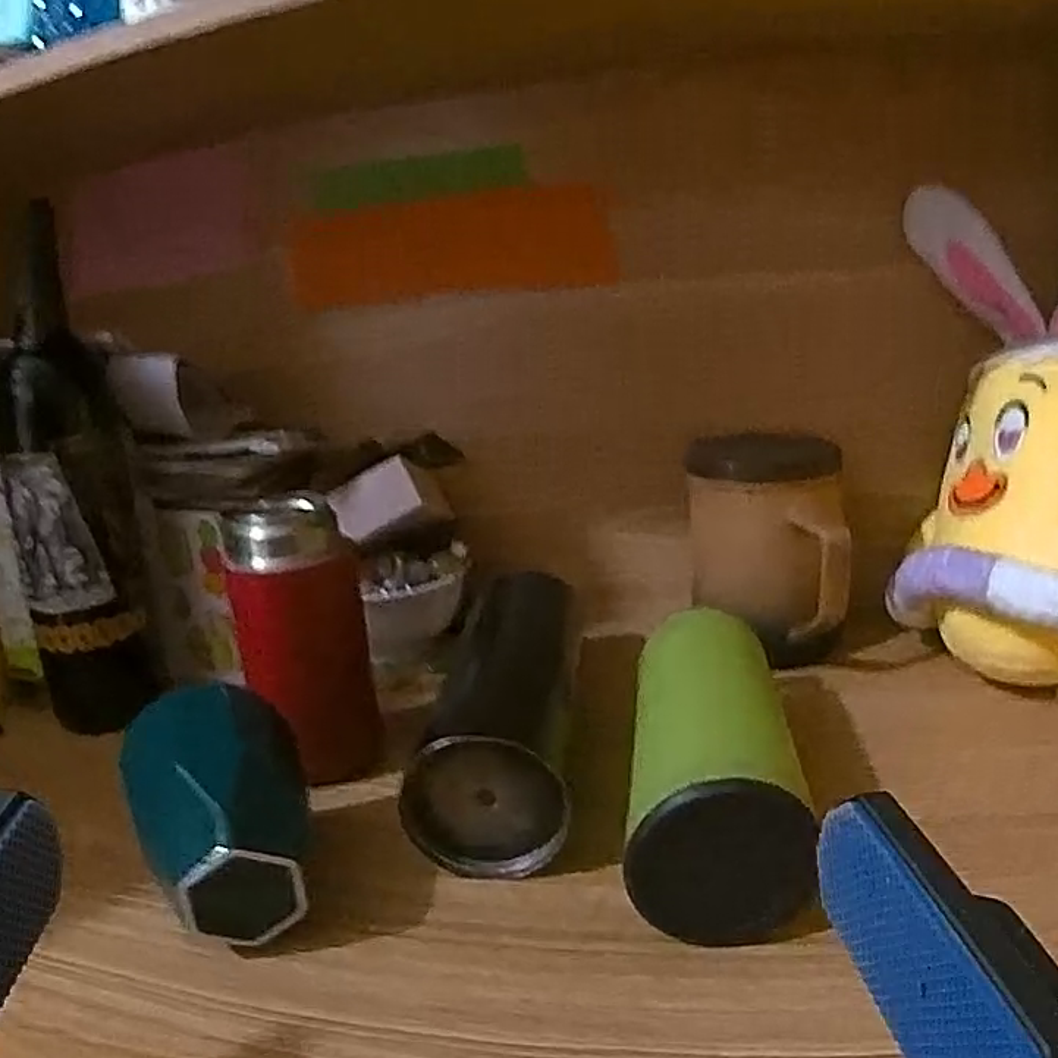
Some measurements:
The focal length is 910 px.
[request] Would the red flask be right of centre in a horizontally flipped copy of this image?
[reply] yes
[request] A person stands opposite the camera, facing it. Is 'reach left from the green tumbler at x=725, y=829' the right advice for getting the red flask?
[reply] no
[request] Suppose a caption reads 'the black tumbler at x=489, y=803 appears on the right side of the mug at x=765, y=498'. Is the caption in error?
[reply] yes
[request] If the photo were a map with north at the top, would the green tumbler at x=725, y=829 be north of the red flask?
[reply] no
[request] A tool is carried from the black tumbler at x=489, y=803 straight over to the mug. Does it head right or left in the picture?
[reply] right
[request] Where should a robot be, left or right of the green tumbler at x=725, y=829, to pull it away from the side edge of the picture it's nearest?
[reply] left
